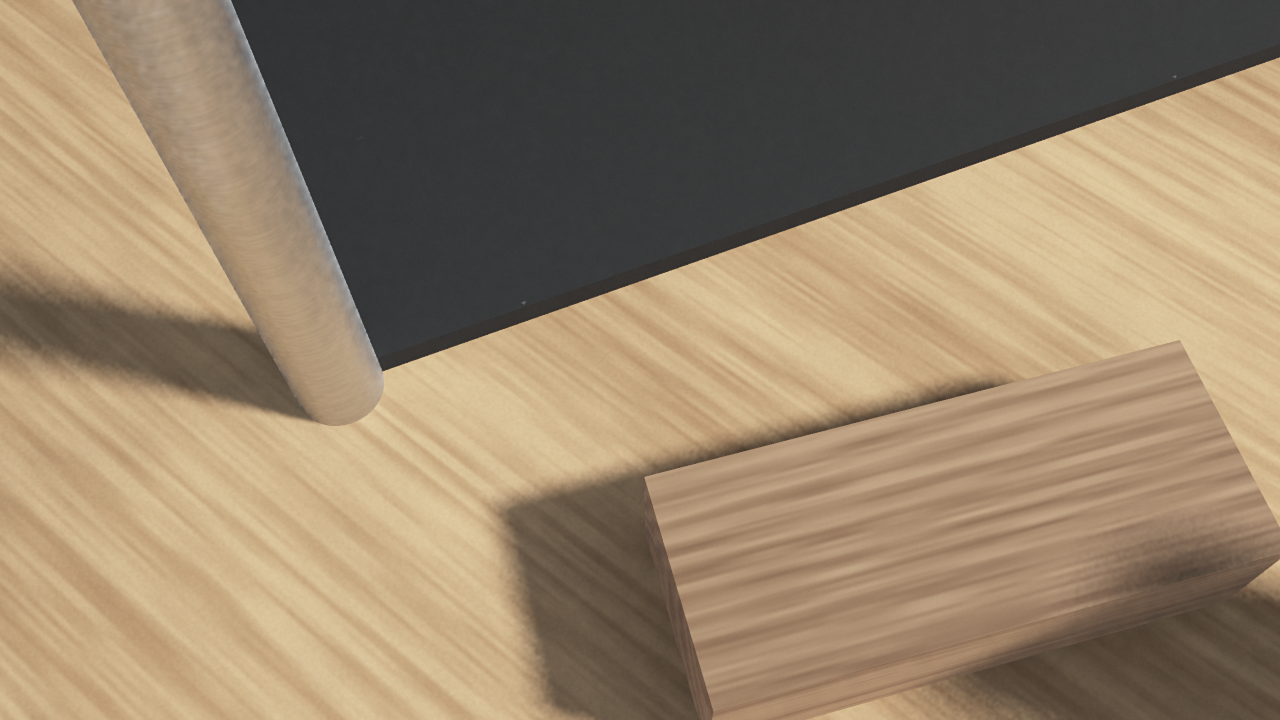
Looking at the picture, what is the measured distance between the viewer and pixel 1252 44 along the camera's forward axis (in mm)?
280

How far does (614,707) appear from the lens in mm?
221

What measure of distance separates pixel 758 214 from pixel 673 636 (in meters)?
0.087

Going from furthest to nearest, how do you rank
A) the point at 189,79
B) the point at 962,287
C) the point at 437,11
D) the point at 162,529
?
the point at 437,11 → the point at 962,287 → the point at 162,529 → the point at 189,79

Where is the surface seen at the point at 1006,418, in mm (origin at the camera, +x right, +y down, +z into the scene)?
(61, 10, 216)

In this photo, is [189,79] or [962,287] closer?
[189,79]

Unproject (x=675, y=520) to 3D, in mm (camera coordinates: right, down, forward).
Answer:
(6, 26, 208)

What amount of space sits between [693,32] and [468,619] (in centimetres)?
13.7

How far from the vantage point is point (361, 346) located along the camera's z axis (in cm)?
23.2

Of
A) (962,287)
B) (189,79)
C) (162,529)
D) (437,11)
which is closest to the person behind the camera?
(189,79)

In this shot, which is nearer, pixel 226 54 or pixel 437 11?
pixel 226 54

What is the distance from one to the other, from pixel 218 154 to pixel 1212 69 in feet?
0.695

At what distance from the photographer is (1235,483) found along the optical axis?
0.210m

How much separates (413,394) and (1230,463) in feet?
0.478

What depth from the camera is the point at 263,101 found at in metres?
0.173

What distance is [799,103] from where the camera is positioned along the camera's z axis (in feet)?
0.899

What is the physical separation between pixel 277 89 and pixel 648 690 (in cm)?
15.0

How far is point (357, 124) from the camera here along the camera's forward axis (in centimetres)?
27.3

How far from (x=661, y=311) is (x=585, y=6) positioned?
0.253ft

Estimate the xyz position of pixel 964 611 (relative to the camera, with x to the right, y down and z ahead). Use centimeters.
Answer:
(5.0, 3.9, 20.0)

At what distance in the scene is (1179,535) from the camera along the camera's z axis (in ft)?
0.675

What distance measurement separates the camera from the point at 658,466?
0.792 feet

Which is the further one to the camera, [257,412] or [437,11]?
[437,11]
